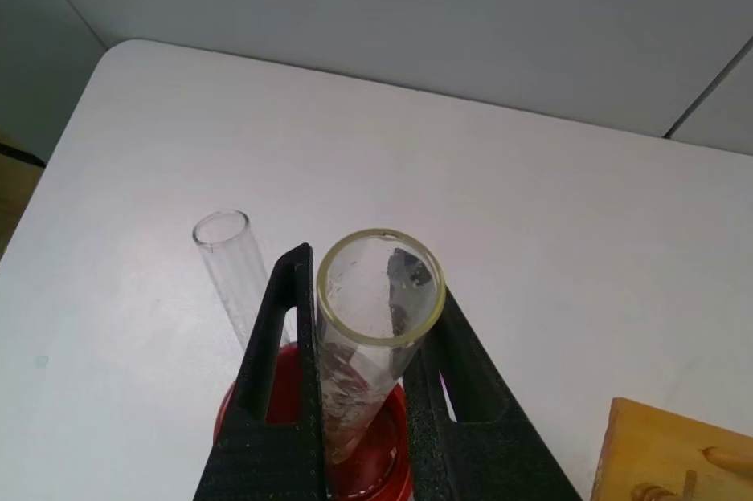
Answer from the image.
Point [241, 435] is 22 cm above the table.
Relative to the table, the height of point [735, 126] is 2 cm.
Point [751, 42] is 8 cm above the table.
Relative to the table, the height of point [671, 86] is 5 cm.
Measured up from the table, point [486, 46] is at 5 cm.
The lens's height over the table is 30 cm.
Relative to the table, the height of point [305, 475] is 23 cm.
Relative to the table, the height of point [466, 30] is 6 cm.
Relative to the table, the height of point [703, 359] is 0 cm.
